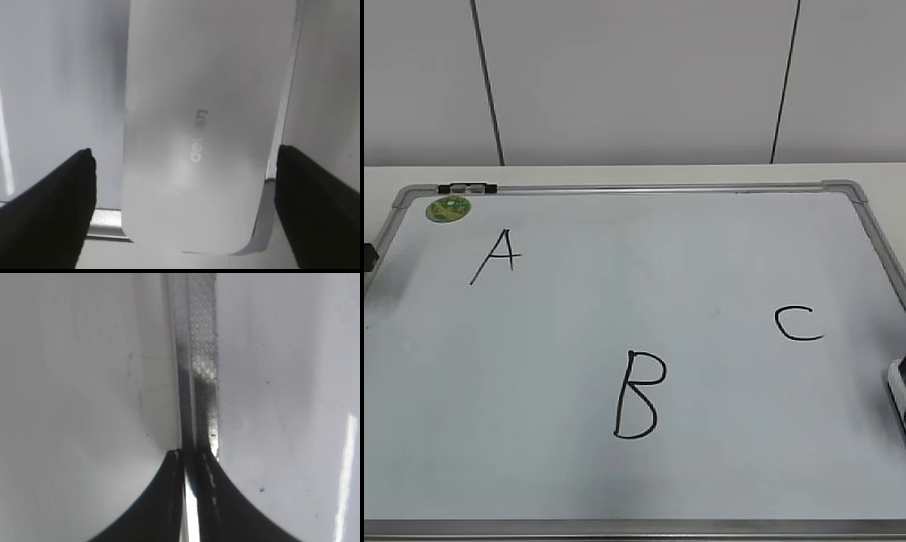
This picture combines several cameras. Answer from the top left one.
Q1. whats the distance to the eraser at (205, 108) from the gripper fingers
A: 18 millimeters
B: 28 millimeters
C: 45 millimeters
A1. B

